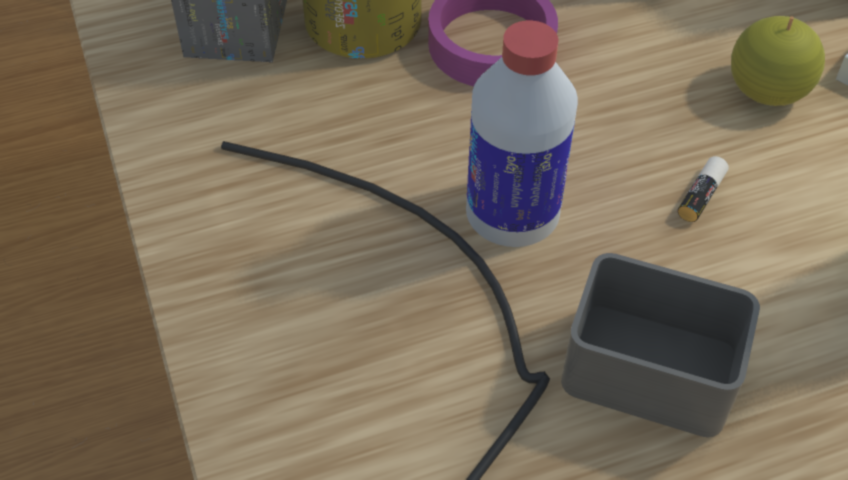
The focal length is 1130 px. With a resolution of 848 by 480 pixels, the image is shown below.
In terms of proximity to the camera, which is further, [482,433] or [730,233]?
[730,233]

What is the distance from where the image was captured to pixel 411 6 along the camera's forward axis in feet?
2.61

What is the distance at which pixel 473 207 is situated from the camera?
70.6 cm

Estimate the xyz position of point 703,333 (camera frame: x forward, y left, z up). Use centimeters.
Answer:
(66.6, -16.5, -5.5)

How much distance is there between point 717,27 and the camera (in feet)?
2.76

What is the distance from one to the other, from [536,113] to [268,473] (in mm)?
246

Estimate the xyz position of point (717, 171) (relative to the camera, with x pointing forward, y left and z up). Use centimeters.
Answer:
(73.4, -19.1, 4.4)

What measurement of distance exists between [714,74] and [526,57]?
0.835ft

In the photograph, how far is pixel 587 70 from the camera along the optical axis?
81.1cm

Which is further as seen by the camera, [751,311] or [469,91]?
[469,91]

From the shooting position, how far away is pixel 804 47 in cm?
74.9

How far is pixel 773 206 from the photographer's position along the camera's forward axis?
73.4cm

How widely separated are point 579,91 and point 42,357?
2.890 ft

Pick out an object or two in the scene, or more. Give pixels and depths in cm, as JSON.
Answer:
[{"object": "bottle", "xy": [520, 139], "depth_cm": 63.5}]

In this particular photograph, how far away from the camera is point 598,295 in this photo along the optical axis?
2.202ft

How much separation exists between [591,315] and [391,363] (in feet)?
0.41

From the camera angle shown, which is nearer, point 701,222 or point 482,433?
point 482,433

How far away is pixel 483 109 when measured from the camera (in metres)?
0.64
